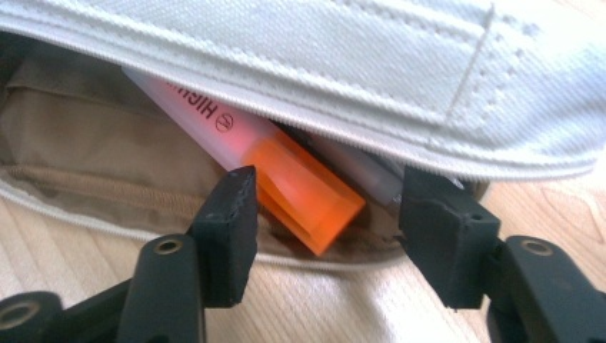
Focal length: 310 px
Say the depth of the orange highlighter @ <286, 177>.
Options: 95 millimeters | 63 millimeters
Answer:
95 millimeters
What's the z-distance of the spot at <328, 283> from the camera?
Options: 119 millimeters | 242 millimeters | 493 millimeters
Answer:
119 millimeters
Tell me: the spot at <305, 223> or the spot at <113, 222>, which is nearer the camera?
Options: the spot at <113, 222> | the spot at <305, 223>
Answer:
the spot at <305, 223>
quick q: the spot at <60, 75> farther from cam than the spot at <446, 257>?
Options: Yes | No
Answer:
Yes
